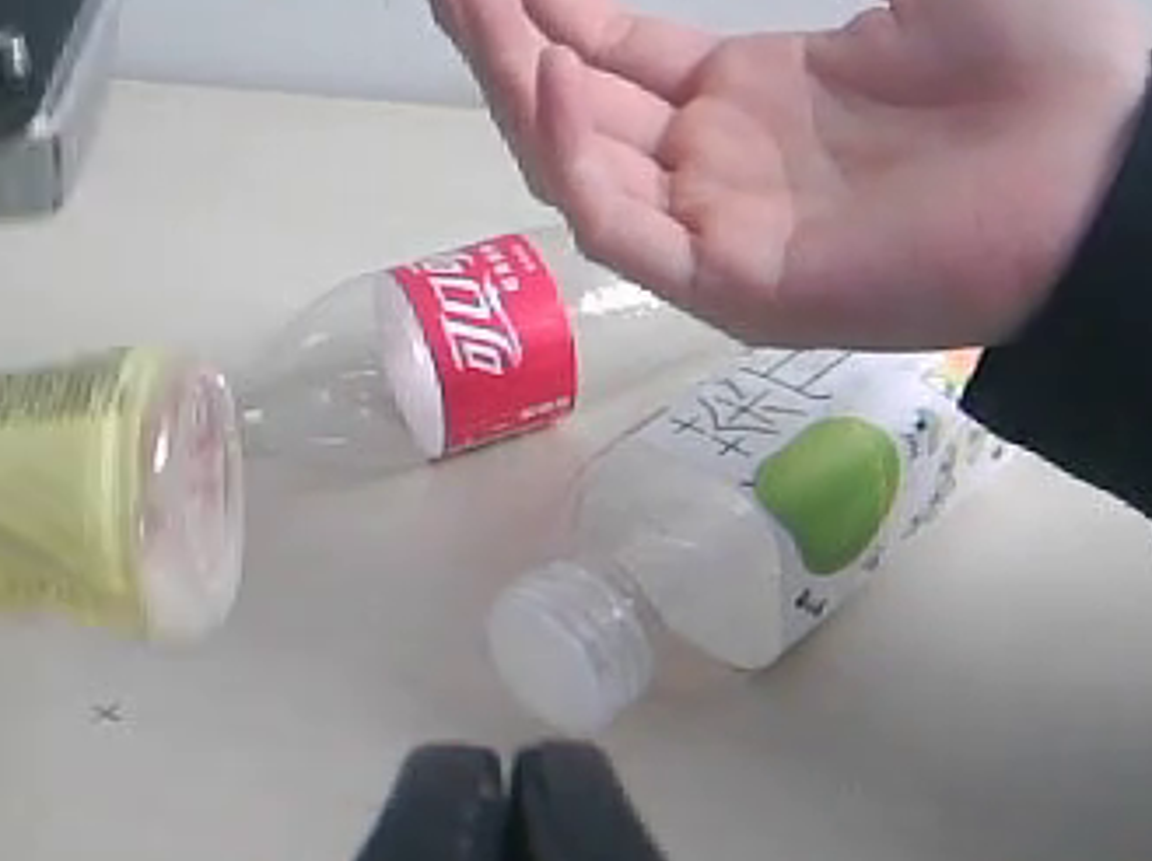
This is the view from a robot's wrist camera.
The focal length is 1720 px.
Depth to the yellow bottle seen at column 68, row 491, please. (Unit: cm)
Around 33.1 cm.
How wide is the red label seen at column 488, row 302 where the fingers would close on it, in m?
Around 0.046 m.
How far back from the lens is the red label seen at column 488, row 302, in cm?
Around 54.4 cm.
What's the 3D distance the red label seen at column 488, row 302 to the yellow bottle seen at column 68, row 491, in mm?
Around 232 mm.
